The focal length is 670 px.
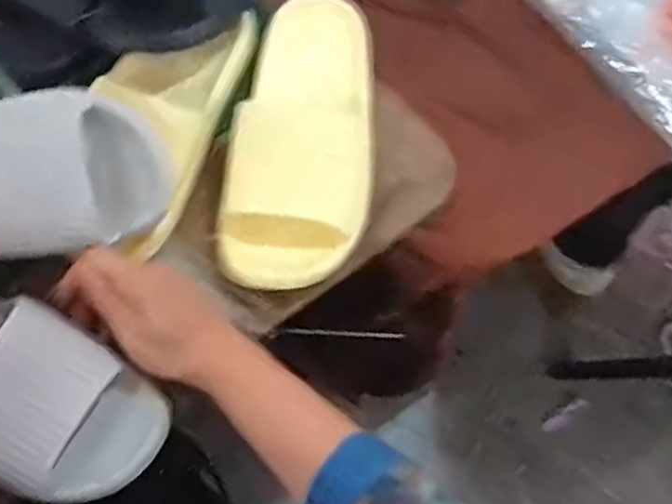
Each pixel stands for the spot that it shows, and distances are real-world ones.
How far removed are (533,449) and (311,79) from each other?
26.74 inches

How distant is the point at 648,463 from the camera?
101.5 centimetres

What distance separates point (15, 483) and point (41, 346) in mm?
83

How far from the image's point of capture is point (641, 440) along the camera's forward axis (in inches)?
40.16

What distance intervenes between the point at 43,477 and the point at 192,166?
236mm

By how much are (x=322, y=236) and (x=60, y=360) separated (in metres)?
0.20

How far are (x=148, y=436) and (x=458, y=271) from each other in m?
0.28

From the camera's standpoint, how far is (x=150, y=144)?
1.383ft

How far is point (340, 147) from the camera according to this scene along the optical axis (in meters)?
0.51

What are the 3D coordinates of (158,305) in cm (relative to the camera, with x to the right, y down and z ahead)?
(-11.2, 3.4, 41.2)

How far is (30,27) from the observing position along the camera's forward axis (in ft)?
1.74

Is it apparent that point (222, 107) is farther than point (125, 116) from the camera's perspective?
Yes

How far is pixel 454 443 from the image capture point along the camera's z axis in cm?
97.7

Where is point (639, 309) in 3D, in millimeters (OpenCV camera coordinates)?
(464, 89, 1115)

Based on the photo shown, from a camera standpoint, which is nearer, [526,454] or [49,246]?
[49,246]

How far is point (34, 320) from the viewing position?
394mm

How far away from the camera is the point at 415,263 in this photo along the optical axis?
0.56 m

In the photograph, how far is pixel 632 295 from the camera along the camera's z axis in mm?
1116

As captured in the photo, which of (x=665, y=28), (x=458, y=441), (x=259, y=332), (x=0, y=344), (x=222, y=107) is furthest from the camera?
(x=458, y=441)

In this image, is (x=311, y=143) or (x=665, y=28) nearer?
(x=311, y=143)

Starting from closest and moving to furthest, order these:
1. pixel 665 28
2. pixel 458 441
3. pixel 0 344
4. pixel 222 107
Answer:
pixel 0 344
pixel 222 107
pixel 665 28
pixel 458 441

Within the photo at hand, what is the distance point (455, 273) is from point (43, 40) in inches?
15.30

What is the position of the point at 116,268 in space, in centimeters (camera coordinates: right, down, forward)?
(-13.8, 1.0, 40.9)
